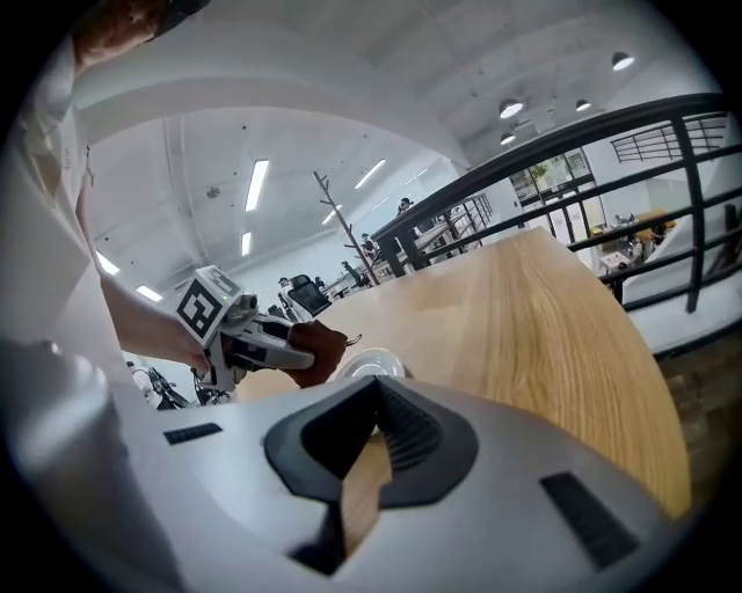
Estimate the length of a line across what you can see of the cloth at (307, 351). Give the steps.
True size ≈ 7.4 cm
Edges: (288, 339), (336, 369)
Apparent size = sqrt((336 - 288)^2 + (369 - 339)^2) = 57 px
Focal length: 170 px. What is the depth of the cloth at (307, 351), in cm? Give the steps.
Depth = focal length * true size / apparent size = 170 * 7.4 / 57 = 22.1 cm
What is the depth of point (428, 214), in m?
0.748
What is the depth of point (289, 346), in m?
0.202
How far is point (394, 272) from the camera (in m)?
1.023
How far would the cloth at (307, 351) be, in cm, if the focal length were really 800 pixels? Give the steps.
Depth = focal length * true size / apparent size = 800 * 7.4 / 57 = 103.9 cm
